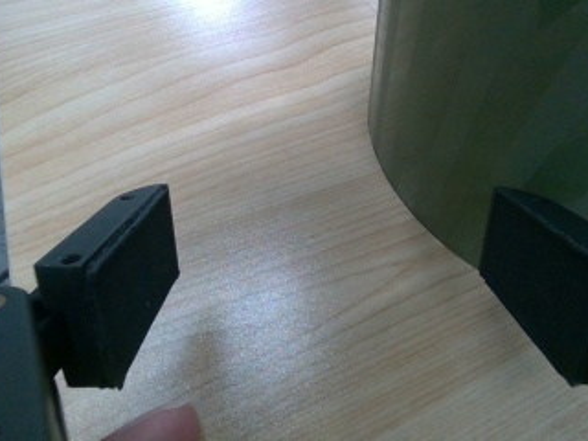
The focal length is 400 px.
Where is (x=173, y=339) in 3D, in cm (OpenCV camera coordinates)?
(-3.6, 3.5, 12.0)

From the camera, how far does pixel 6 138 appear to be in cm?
16.3

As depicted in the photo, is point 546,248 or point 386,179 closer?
point 546,248

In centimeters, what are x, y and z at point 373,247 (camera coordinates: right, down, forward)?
(2.7, 0.9, 13.5)

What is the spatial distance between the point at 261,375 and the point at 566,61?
105mm

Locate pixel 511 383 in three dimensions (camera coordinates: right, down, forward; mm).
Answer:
(62, 47, 111)

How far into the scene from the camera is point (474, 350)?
4.58 inches

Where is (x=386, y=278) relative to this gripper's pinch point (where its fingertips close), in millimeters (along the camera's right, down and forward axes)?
(22, 23, 21)

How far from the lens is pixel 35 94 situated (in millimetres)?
177

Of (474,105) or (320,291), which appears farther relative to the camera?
(320,291)

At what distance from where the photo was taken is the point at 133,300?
0.262 ft

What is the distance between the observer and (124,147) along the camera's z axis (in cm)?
16.0

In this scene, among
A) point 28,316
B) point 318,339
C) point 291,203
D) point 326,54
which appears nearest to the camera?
point 28,316

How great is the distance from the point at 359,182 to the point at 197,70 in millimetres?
94

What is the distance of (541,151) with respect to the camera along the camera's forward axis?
9.2 cm

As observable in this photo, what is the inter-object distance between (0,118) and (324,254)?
14.7cm

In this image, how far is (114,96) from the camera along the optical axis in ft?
0.57

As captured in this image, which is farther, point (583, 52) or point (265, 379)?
point (265, 379)

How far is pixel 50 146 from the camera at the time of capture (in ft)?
0.53

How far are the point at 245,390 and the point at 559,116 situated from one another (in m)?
0.10

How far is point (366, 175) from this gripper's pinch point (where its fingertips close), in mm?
49

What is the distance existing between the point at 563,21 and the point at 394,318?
3.38 inches

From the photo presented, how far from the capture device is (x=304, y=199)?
14.6 cm

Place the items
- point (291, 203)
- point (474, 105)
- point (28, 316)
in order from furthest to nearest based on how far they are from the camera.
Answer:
point (291, 203) → point (474, 105) → point (28, 316)

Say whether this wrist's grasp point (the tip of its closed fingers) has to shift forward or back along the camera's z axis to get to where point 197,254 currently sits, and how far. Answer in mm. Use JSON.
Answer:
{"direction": "forward", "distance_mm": 27}

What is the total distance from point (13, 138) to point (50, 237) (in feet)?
0.18

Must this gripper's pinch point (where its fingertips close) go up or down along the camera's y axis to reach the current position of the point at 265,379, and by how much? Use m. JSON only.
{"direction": "down", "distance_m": 0.050}
